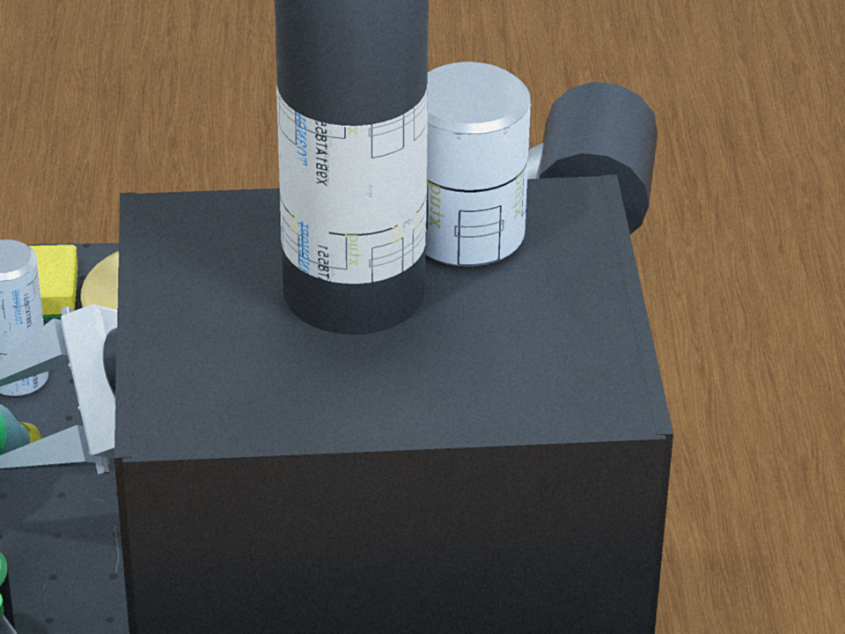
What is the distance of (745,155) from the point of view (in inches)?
159.81

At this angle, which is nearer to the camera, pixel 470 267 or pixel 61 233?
pixel 470 267

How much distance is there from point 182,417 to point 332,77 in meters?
0.222

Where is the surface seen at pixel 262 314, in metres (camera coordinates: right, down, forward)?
(-0.098, -0.001, 1.633)

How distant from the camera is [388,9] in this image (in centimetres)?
147.7

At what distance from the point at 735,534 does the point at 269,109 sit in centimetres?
113.4

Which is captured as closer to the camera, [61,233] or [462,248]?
[462,248]

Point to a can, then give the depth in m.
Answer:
(475, 164), 1.615 m

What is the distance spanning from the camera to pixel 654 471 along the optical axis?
61.63 inches

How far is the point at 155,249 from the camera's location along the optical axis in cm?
168.2

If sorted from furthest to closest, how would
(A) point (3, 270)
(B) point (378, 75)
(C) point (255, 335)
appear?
1. (A) point (3, 270)
2. (C) point (255, 335)
3. (B) point (378, 75)

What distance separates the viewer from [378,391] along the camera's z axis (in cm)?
157.9

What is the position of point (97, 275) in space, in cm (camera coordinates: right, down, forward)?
(-28.8, -3.7, 236.2)

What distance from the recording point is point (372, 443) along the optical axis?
5.066 ft

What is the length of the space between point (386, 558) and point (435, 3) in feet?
9.386

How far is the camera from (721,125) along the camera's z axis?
162.17 inches

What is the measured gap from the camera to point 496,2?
4382mm

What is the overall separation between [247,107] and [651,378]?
2.610 m
